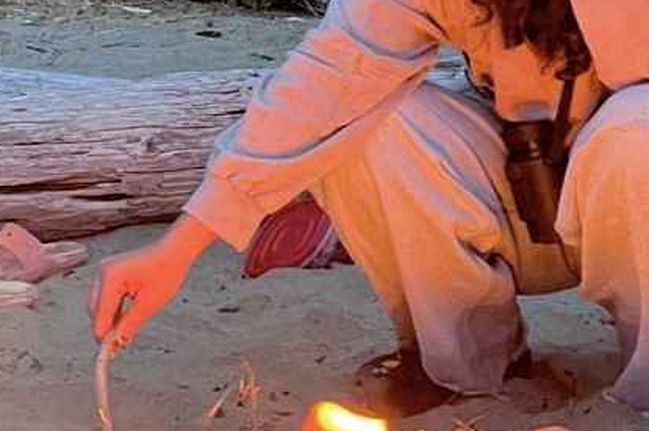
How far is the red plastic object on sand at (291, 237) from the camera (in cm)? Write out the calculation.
Edge pixels: (243, 263), (352, 263)
Real size ≈ 24.7 cm
Size in pixels = 352 - 243 = 109 px
Focal length ≈ 1640 px
Depth = focal length · real size / size in pixels = 1640 · 24.7 / 109 = 371.6 cm
